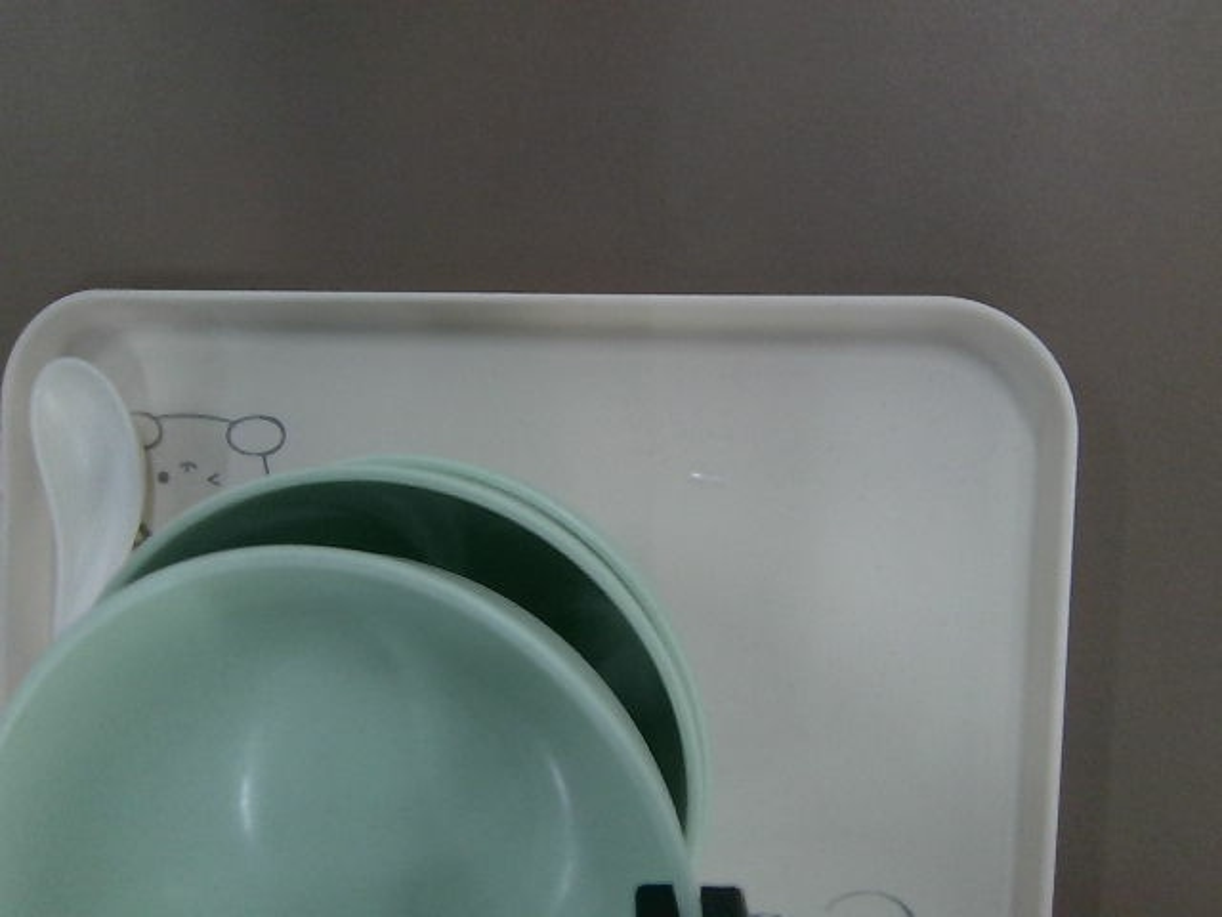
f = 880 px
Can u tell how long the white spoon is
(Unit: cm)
6.7 centimeters.
